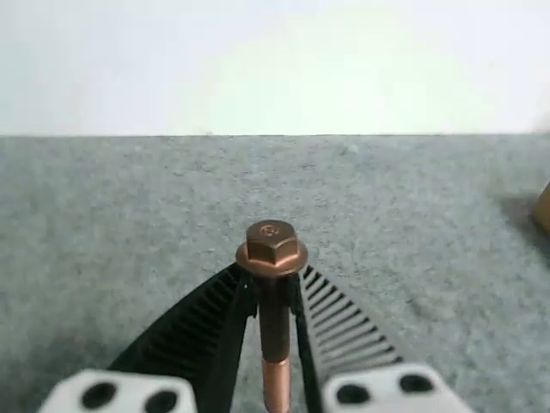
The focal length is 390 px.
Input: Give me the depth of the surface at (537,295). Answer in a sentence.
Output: Relative to the camera, the surface at (537,295) sits at a depth of 301 mm.
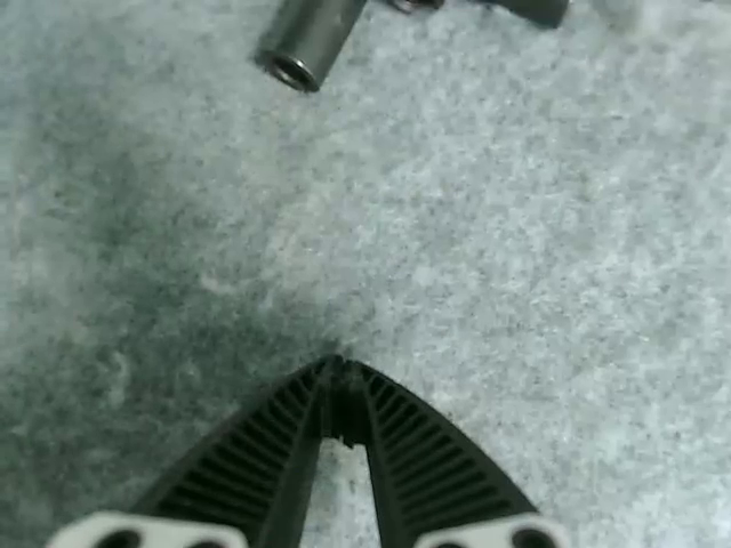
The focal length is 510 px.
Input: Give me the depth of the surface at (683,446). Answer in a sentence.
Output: Relative to the camera, the surface at (683,446) sits at a depth of 131 mm.
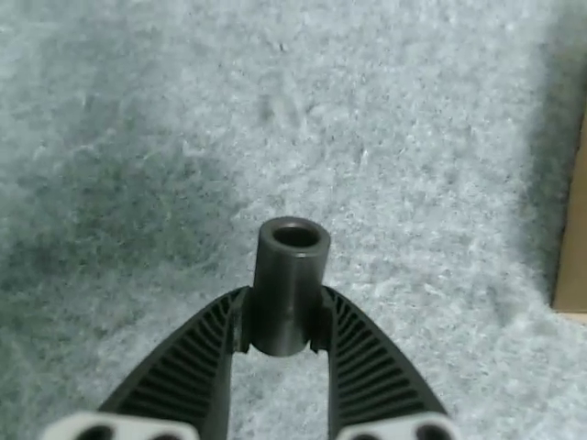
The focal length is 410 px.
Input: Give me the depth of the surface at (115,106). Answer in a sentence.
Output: Relative to the camera, the surface at (115,106) sits at a depth of 195 mm.
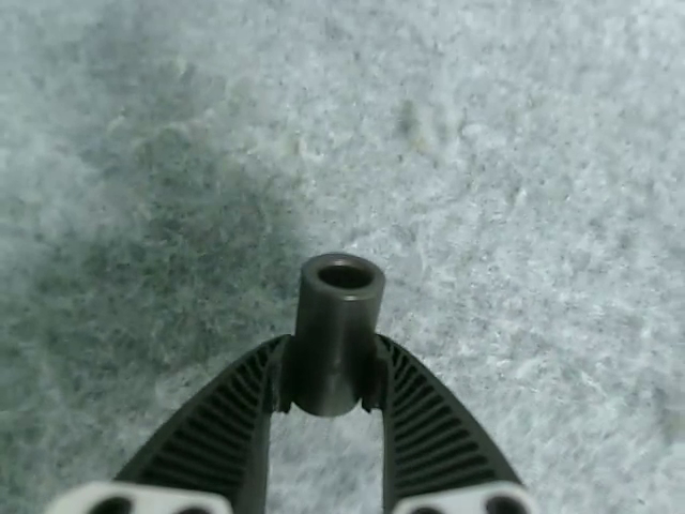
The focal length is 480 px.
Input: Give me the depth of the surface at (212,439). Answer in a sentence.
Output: Relative to the camera, the surface at (212,439) sits at a depth of 87 mm.
